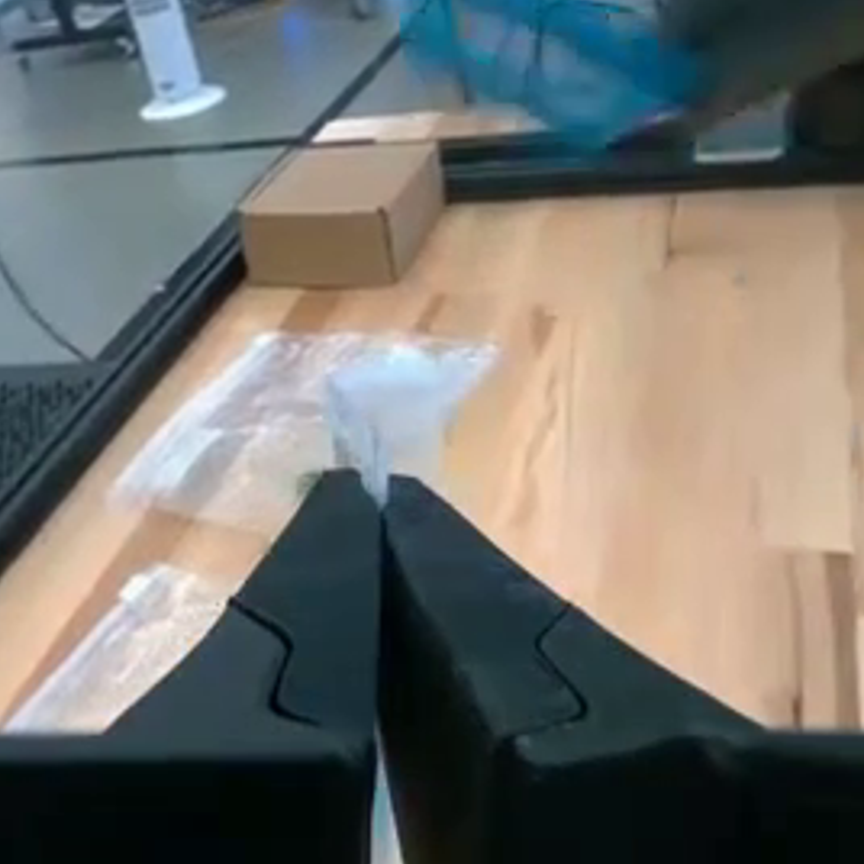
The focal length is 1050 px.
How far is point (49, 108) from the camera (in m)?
4.07
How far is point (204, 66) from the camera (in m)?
4.02
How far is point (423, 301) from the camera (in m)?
0.63
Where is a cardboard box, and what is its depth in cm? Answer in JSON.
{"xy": [340, 220], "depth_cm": 64.5}
